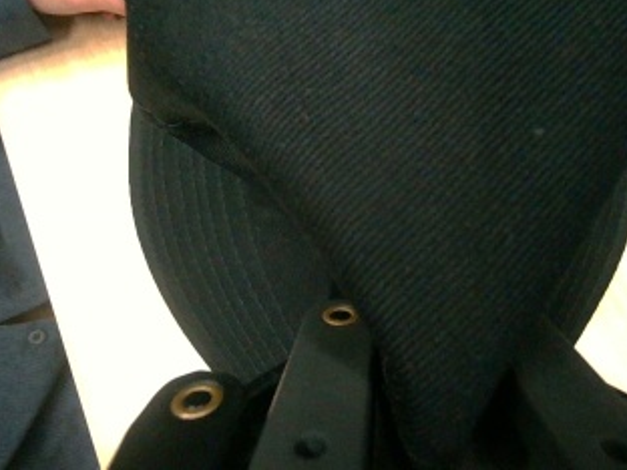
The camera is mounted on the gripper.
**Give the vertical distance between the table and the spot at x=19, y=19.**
Its height is 4.9 centimeters.

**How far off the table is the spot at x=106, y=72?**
Its height is 0.0 centimeters.

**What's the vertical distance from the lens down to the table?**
The camera is at 41.5 centimeters.

